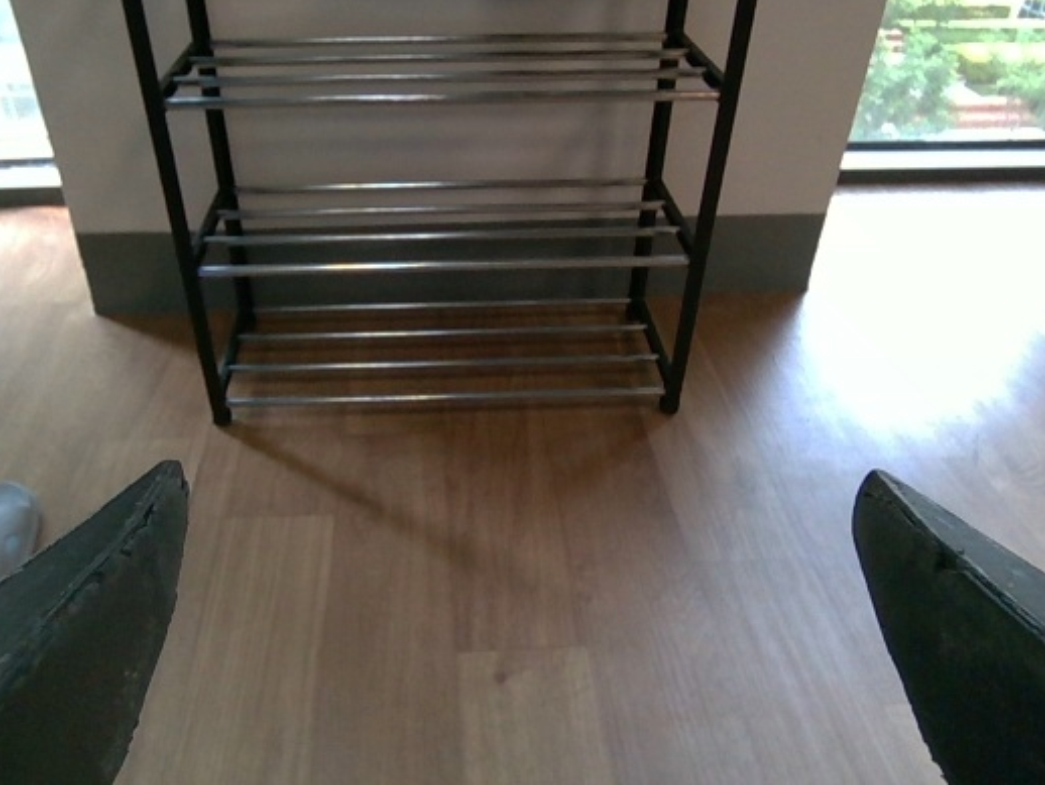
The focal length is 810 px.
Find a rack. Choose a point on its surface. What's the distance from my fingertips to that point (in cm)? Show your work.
Where the fingertips would meet: at (519, 490), depth ≈ 10.0 cm
Rack: at (386, 350), depth ≈ 97.3 cm
Ahead = object depth − fingertip depth = 97.3 − 10.0 = 87.3 cm
Right of the fingertips ≈ -9.2 cm
Down from the fingertips ≈ 2.6 cm
Total distance = √(ahead² + right² + down²) = √(87.3² + (-9.2)² + 2.6²) = 87.8 cm
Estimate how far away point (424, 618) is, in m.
0.664
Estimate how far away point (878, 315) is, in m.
1.045
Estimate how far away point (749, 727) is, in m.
0.586
